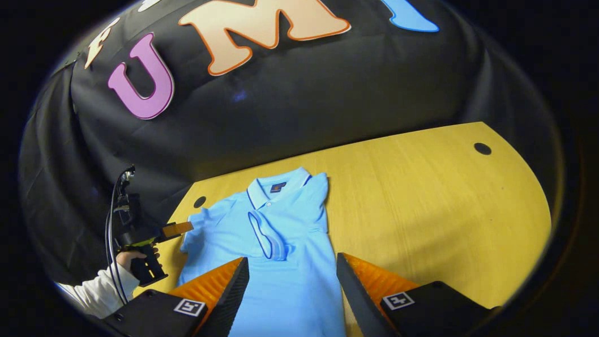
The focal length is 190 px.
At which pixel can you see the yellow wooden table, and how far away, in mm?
[436, 199], 244 mm

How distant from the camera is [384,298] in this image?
0.06 m

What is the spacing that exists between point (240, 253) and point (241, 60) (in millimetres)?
471

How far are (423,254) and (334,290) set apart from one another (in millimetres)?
139

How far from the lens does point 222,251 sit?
0.30 meters

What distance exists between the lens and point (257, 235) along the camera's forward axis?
31.3cm

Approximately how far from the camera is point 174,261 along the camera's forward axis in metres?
0.32

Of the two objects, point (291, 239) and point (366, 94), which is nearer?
point (291, 239)

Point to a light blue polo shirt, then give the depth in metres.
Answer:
(272, 267), 0.251 metres

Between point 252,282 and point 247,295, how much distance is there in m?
0.03

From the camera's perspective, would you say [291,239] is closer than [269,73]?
Yes

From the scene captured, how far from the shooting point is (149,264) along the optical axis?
0.18m

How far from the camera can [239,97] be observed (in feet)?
1.33

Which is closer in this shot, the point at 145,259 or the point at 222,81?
the point at 145,259

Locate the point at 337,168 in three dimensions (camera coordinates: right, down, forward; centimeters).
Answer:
(8.6, -0.1, 40.9)

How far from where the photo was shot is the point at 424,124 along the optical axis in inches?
16.43

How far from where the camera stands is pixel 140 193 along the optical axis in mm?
566

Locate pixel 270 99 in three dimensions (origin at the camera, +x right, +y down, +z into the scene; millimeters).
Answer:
(-67, -191, 412)

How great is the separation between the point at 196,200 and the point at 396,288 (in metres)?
0.59
